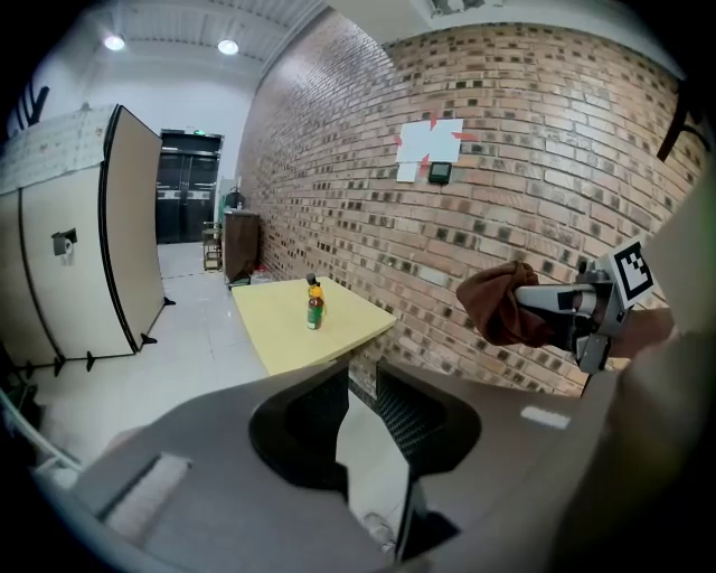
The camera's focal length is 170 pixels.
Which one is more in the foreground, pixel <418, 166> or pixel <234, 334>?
Pixel <418, 166>.
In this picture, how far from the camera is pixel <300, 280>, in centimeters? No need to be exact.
101 cm.
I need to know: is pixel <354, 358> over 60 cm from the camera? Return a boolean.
True
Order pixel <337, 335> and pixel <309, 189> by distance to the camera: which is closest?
Pixel <337, 335>.
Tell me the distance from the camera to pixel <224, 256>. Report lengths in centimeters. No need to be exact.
185 cm.
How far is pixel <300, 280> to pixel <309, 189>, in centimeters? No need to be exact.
76 cm.
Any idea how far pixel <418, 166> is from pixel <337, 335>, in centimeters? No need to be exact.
79 cm.
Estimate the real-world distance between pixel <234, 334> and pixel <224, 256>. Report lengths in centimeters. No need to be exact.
110 cm.
